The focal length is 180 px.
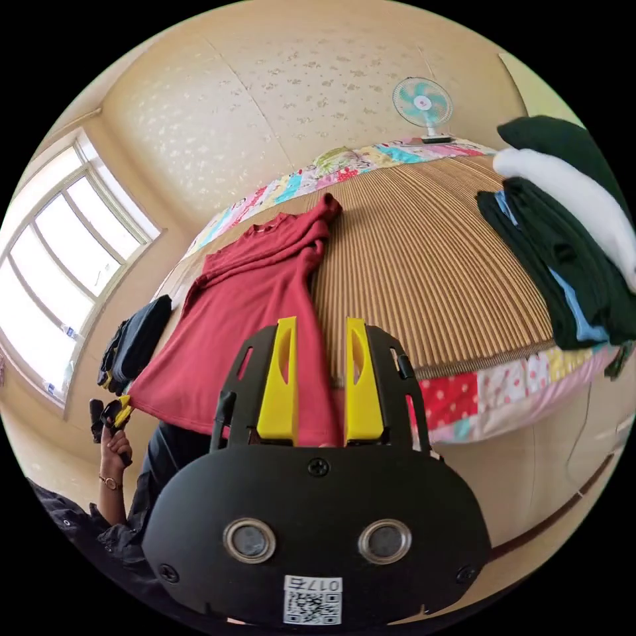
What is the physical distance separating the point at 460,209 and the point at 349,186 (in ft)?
1.490

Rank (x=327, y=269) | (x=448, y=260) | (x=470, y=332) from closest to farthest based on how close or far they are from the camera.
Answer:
(x=470, y=332) → (x=448, y=260) → (x=327, y=269)

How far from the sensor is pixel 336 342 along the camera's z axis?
0.247 m

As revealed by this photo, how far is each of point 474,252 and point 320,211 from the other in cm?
34.3

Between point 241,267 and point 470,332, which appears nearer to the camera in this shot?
point 470,332

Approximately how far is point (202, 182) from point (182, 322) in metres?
1.724

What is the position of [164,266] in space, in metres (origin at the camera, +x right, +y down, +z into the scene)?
(-1.485, -0.570, 1.397)

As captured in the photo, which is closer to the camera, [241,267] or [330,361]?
[330,361]

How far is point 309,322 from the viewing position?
0.876 ft

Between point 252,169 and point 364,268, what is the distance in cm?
167.8

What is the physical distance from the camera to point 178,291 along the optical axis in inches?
28.00

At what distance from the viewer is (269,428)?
0.198 feet

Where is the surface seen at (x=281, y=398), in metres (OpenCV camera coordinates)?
(-0.014, 0.030, 0.071)

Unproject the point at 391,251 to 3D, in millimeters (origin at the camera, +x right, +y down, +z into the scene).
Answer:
(137, -134, 307)

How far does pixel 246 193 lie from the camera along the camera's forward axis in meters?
1.406

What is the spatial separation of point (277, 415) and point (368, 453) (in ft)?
0.116

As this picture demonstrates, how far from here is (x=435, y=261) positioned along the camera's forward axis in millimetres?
256

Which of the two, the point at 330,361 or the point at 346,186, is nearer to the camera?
the point at 330,361

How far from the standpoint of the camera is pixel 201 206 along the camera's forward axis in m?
1.466

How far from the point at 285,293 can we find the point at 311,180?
0.979 meters

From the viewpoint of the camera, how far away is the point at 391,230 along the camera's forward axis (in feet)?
1.124

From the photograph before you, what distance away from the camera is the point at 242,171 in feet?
4.013

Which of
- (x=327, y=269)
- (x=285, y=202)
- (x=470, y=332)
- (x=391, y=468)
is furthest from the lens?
(x=285, y=202)
